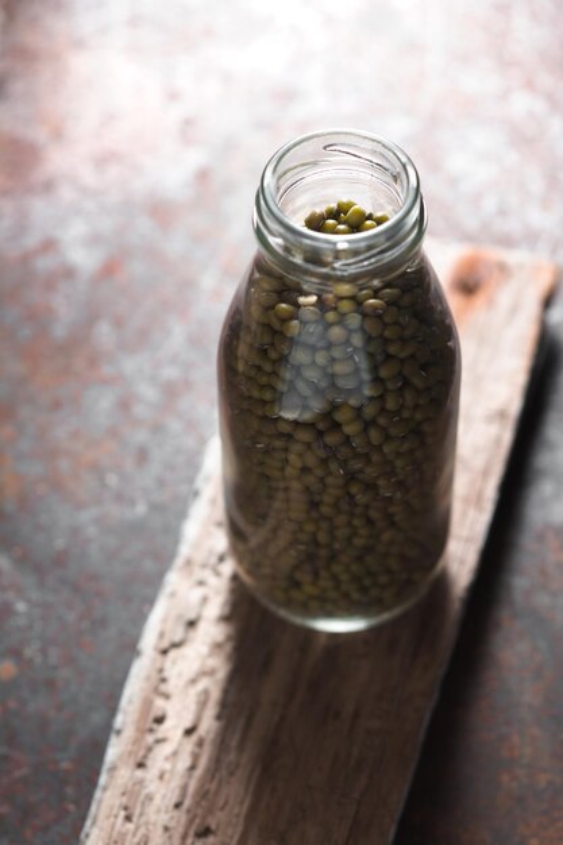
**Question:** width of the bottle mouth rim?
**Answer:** 0.04 m

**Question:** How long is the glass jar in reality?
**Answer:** 0.13 m

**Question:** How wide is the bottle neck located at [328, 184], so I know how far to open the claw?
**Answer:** 0.04 m

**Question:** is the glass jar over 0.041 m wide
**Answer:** yes

